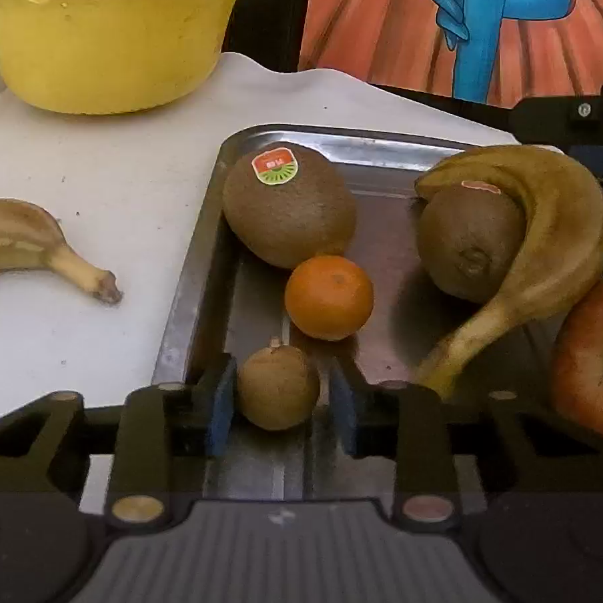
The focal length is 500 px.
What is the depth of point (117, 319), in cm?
18.7
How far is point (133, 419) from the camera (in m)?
0.087
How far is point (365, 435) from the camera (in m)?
0.101
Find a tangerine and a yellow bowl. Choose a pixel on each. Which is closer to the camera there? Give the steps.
Tangerine: pixel (329, 297), depth ≈ 17.9 cm
Yellow bowl: pixel (107, 50), depth ≈ 26.3 cm
Depths: 17.9 < 26.3
Closer to the camera: tangerine
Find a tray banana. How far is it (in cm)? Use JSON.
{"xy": [534, 250], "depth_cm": 15.6}
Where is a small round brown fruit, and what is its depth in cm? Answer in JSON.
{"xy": [279, 387], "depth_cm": 14.3}
